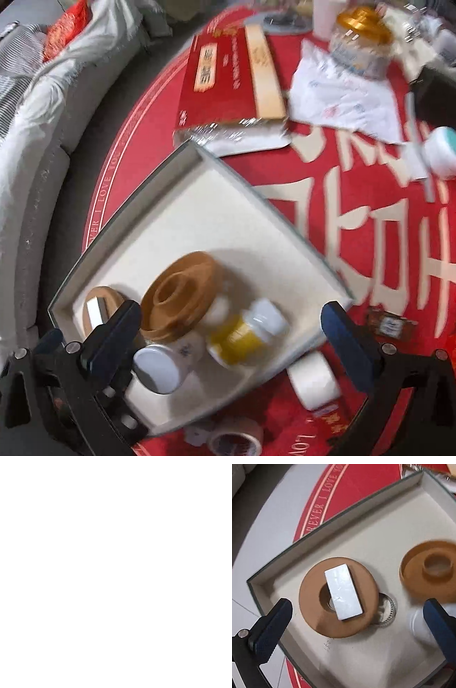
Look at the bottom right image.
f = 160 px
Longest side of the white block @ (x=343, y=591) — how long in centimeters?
~4.9 cm

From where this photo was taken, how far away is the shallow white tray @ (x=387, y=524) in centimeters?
~20.1 cm

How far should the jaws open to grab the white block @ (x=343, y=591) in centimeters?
~2.3 cm

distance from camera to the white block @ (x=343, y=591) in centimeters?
~13.8 cm

